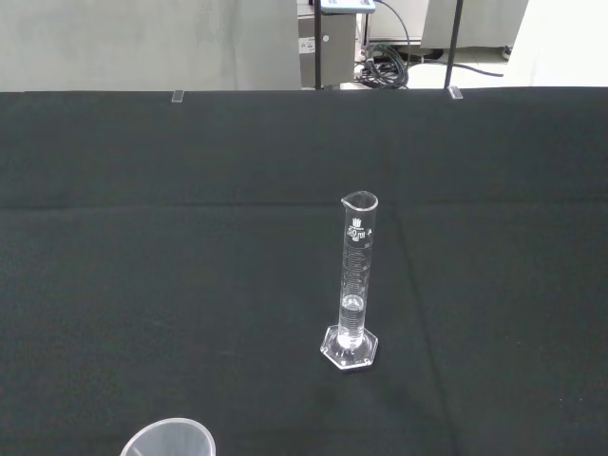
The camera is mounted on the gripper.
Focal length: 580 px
Work out how far the point at (423, 134) is from the point at (392, 177). I need it in centimeters. Number only.
13.7

Distance to the point at (468, 230) exceeds distance to the point at (188, 397) by how much (centimeters)? Number only.
19.6

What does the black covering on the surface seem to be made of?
It seems to be made of fabric.

Tell me the distance from the viewpoint to the graduated cylinder near (355, 285). I need it in centimeters. Number only.
54.2

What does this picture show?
A clear graduated cylinder with some liquid in it stands on a black cloth-covered surface, with part of a translucent round container at the bottom edge and cables in the background.

Please verify whether the lens is less than 200 centimeters from the point at (530, 28). Yes or no?
Yes

